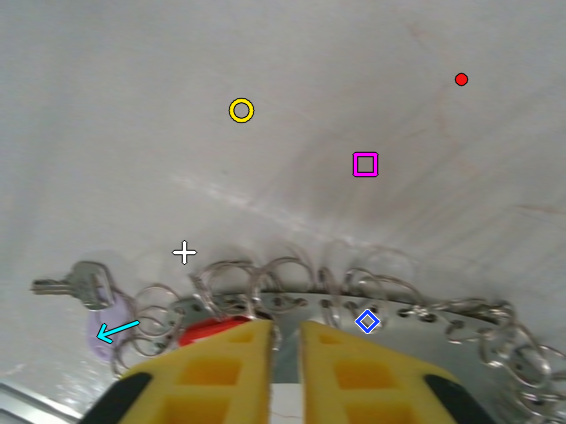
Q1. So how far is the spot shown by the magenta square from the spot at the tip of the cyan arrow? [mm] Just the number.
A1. 162

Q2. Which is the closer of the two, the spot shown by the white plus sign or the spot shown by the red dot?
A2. spot shown by the red dot

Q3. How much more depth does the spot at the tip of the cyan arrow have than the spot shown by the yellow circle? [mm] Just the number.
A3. 67

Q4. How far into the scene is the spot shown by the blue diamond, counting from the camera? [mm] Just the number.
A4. 128

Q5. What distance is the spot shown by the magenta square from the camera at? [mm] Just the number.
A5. 111

